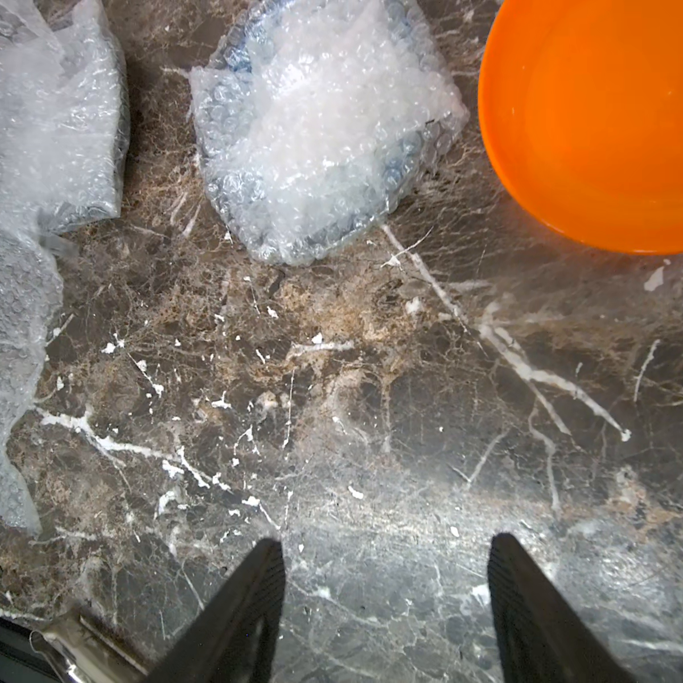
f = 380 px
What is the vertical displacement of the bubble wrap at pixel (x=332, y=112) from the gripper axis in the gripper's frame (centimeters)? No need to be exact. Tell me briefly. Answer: A correction of 10 cm up.
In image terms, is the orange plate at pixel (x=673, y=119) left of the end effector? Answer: no
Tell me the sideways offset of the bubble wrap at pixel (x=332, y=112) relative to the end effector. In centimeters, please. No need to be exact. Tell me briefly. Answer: Roughly 3 cm left for the bubble wrap at pixel (x=332, y=112).
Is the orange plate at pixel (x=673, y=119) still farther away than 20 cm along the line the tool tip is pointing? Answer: no
